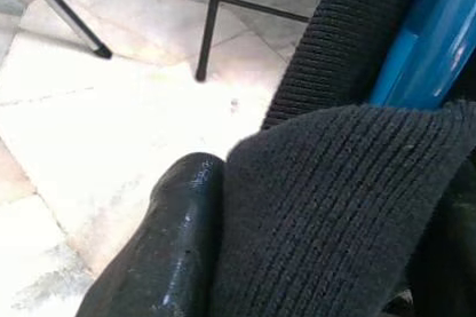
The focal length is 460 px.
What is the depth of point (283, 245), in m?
0.062
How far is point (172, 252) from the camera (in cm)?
6.2
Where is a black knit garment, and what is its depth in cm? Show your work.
Position in the image: (334, 191)
Opposite edges: (225, 217), (389, 298)
Size in the image = sqrt((389 - 225)^2 + (298 - 217)^2) = 183 px
Actual size: about 2.7 cm
Distance = focal length * actual size / size in the image = 460 * 2.7 / 183 = 6.8 cm
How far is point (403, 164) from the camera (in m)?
0.063
